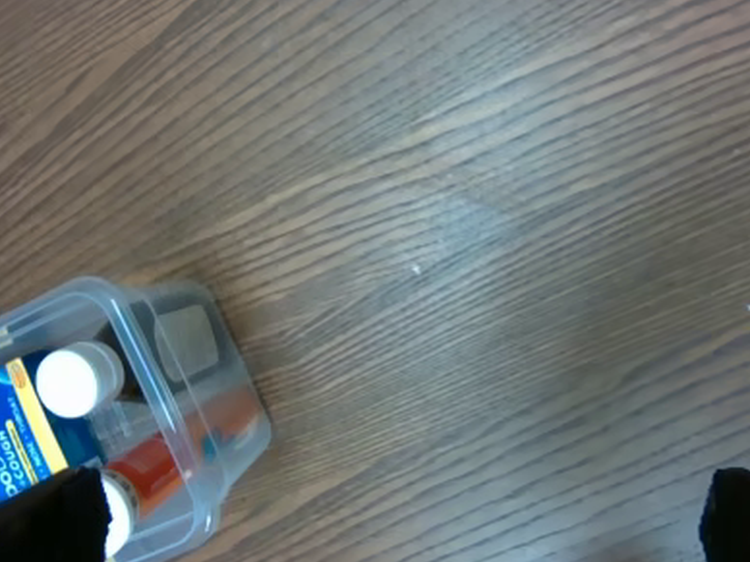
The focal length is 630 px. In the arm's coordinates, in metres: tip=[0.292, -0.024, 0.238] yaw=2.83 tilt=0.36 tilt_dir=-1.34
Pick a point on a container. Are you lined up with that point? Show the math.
Container: pixel (163, 325)
Going straight down, the gripper lands at: (489, 284)
Offset right in the picture ≈ -0.154 m
Offset up in the picture ≈ -0.016 m
Picture right, in the arm's axes = (cos(yaw), sin(yaw)) = (cos(2.83), sin(2.83)) = (-0.952, 0.307)
Picture up, in the arm's axes = (-sin(yaw), cos(yaw)) = (-0.307, -0.952)
Move = offset right × picture right + offset up × picture up = -0.154 × (-0.952, 0.307) + (-0.016) × (-0.307, -0.952) = (0.152, -0.032) m
New position = tip + move = (0.292, -0.024) + (0.152, -0.032) = (0.444, -0.056) m
Length of the move = √(0.152² + (-0.032)²) = 0.155 m
Lined up (within 0.02 m)? 0.155 ≥ 0.02, so no
